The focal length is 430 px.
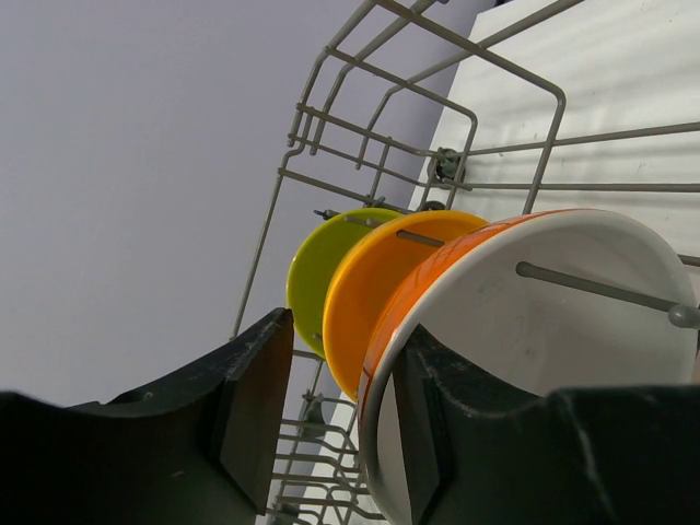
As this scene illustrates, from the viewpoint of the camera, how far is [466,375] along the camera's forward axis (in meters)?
0.086

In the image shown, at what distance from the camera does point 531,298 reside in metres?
0.166

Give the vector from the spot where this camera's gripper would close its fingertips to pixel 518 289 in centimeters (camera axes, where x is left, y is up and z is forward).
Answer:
(-6.9, 0.8, 1.4)

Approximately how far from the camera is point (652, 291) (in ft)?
0.474

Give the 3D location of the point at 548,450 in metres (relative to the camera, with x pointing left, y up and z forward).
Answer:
(-0.016, -0.015, 0.034)

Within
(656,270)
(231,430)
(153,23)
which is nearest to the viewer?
(231,430)

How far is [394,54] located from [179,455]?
462 millimetres

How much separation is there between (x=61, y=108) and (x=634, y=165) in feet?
1.489

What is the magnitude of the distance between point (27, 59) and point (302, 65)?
23.9 cm

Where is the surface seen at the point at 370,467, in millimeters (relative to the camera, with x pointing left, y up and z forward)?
(-5, -59, 127)

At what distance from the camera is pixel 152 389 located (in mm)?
79

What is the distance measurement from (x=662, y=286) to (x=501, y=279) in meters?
0.051

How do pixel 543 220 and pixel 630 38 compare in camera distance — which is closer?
pixel 543 220

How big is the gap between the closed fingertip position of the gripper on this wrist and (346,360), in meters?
0.063

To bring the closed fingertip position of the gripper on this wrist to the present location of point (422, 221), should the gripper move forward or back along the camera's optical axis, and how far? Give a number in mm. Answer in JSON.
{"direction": "forward", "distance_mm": 47}

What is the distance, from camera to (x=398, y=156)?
474mm

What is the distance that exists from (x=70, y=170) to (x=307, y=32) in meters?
0.263

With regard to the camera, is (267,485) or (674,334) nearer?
(267,485)

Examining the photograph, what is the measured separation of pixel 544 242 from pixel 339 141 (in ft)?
1.135

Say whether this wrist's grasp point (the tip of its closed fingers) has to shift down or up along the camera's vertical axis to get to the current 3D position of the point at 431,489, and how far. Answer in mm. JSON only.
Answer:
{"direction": "down", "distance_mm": 18}

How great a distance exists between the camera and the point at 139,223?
43.3 centimetres

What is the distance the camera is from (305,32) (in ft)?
1.357

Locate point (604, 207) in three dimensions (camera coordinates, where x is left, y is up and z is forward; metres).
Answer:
(-0.141, 0.034, 0.238)

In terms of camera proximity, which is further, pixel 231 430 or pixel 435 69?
pixel 435 69

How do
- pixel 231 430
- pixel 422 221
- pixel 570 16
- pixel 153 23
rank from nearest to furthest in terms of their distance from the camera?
pixel 231 430
pixel 422 221
pixel 570 16
pixel 153 23

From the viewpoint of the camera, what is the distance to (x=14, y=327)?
0.437m

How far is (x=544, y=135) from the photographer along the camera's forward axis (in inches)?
11.50
